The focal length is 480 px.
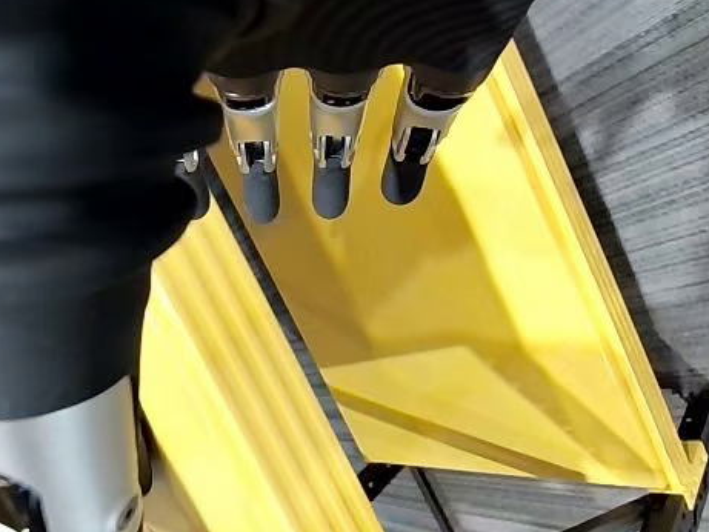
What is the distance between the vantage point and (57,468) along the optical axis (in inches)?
2.50

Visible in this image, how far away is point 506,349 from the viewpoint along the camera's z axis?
530 mm

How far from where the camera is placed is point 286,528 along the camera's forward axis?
7.49 inches

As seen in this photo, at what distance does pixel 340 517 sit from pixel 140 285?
18.1cm

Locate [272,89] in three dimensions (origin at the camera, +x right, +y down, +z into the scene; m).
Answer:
(-0.022, -0.047, 0.131)

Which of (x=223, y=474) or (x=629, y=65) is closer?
(x=223, y=474)

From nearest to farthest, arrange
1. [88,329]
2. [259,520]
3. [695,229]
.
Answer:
[88,329] → [259,520] → [695,229]

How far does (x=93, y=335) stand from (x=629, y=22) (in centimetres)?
59.5

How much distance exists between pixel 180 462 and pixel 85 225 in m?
0.219

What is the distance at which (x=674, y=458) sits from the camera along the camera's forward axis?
0.476 meters

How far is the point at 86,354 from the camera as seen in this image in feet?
0.191

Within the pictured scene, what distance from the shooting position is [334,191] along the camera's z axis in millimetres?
171

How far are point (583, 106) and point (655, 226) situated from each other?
15.1 centimetres

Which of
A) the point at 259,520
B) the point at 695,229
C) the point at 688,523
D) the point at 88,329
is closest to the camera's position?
the point at 88,329

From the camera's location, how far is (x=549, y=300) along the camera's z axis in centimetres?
47.6

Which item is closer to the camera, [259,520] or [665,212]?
[259,520]

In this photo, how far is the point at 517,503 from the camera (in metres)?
0.860

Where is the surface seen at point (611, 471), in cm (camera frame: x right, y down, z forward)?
(25.3, 20.5, 50.3)

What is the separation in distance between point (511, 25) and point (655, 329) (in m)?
0.616

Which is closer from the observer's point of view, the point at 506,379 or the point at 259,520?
the point at 259,520

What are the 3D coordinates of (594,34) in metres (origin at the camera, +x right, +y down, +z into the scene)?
(0.241, -0.234, 0.531)

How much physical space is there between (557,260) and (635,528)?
10.52 inches

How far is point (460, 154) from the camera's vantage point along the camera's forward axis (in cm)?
47.5
